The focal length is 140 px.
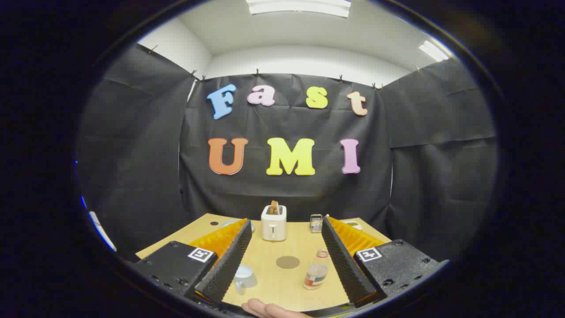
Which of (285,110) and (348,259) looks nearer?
(348,259)

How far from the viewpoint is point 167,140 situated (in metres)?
0.839

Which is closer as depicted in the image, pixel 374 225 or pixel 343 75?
pixel 374 225

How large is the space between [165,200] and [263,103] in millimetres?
1185

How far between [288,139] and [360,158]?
0.587 metres

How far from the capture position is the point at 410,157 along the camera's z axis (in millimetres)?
833

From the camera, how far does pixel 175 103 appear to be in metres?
0.865

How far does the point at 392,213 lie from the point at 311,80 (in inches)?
61.44

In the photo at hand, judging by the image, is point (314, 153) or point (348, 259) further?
point (314, 153)

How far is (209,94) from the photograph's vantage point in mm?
1071

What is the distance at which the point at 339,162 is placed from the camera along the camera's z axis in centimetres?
103.2

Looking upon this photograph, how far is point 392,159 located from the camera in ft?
3.383

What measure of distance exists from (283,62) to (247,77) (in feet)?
1.493

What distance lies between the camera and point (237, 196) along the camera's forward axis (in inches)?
38.95

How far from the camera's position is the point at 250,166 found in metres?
1.019

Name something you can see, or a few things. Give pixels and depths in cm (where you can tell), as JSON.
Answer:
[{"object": "pale wooden table", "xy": [273, 287]}, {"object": "white toaster", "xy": [273, 222], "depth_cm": 63.0}]

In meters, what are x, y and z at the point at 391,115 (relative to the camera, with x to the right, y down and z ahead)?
(0.971, -0.520, 1.002)

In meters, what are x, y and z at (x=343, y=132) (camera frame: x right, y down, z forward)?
(0.455, -0.296, 1.068)
